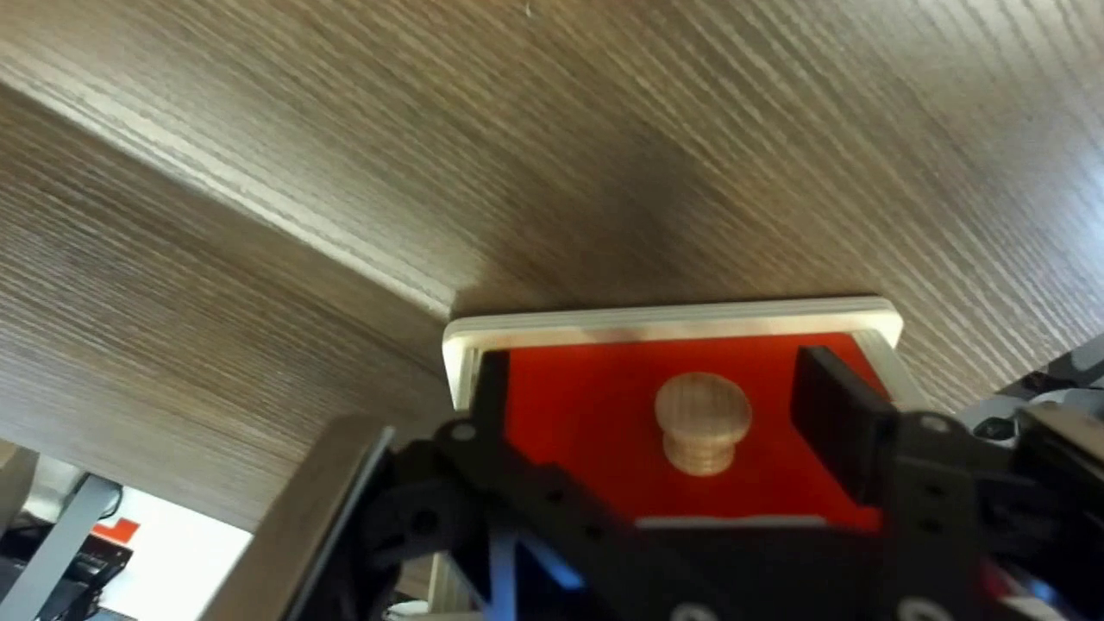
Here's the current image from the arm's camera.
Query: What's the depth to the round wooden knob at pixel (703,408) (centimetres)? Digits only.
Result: 17
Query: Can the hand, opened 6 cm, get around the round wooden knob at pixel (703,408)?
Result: Yes
